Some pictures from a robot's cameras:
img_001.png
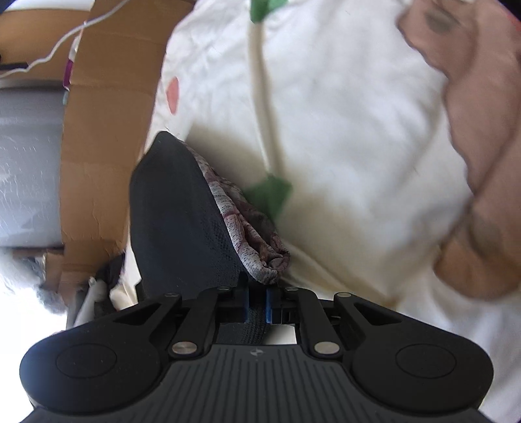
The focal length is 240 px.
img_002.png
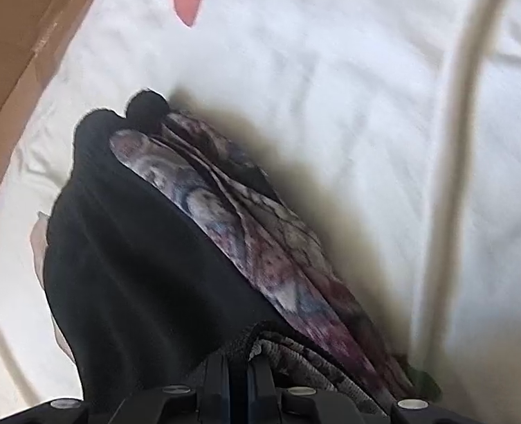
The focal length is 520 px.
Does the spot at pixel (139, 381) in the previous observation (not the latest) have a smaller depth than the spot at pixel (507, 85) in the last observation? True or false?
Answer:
True.
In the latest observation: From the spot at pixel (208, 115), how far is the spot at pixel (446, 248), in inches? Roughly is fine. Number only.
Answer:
7
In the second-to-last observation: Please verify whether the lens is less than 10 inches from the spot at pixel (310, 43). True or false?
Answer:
True.
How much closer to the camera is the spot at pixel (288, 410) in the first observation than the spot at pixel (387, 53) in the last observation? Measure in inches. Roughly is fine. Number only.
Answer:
8
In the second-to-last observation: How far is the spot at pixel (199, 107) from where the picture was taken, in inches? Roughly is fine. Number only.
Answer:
11
